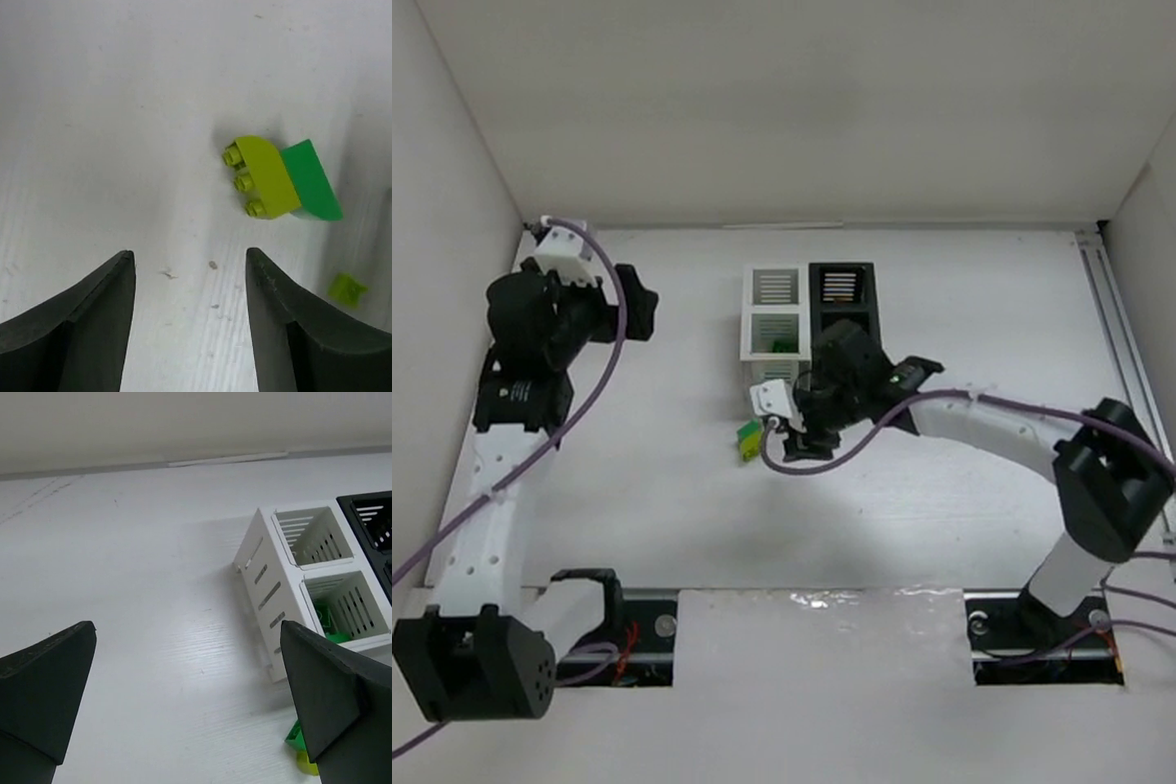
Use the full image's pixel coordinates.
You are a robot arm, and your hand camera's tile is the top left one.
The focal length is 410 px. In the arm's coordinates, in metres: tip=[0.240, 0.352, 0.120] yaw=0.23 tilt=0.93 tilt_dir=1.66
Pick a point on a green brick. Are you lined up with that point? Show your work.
Green brick: at (308, 177)
Where the gripper would land if lowered vertically: (166, 246)
Gap right in the image ≈ 0.073 m
Gap up in the image ≈ 0.037 m
Image right, in the arm's axes = (cos(yaw), sin(yaw)) = (cos(0.23), sin(0.23)) = (0.974, 0.228)
Image up, in the arm's axes = (-sin(yaw), cos(yaw)) = (-0.228, 0.974)
Move = gap right × image right + gap up × image up = 0.073 × (0.974, 0.228) + 0.037 × (-0.228, 0.974) = (0.063, 0.053) m
Target = tip + move = (0.240, 0.352) + (0.063, 0.053) = (0.303, 0.405) m
Distance to move = √(0.063² + 0.053²) = 0.082 m
Lined up (within 0.02 m)? 0.082 ≥ 0.02, so no
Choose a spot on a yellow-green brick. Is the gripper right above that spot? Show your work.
Yellow-green brick: at (263, 176)
Where the gripper would land if lowered vertically: (166, 246)
Gap right in the image ≈ 0.049 m
Gap up in the image ≈ 0.038 m
Image right, in the arm's axes = (cos(yaw), sin(yaw)) = (cos(0.23), sin(0.23)) = (0.974, 0.228)
Image up, in the arm's axes = (-sin(yaw), cos(yaw)) = (-0.228, 0.974)
Move = gap right × image right + gap up × image up = 0.049 × (0.974, 0.228) + 0.038 × (-0.228, 0.974) = (0.039, 0.048) m
Target = tip + move = (0.240, 0.352) + (0.039, 0.048) = (0.279, 0.400) m
Distance to move = √(0.039² + 0.048²) = 0.062 m
Lined up (within 0.02 m)? 0.062 ≥ 0.02, so no
